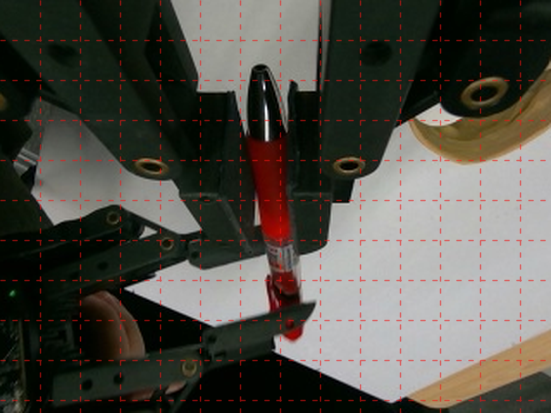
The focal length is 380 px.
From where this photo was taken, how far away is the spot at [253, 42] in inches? 9.2
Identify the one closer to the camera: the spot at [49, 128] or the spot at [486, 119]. spot at [486, 119]
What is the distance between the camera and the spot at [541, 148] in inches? 9.8
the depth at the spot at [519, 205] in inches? 11.0
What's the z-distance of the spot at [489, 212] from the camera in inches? 11.3
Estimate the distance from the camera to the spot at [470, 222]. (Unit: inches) 11.7
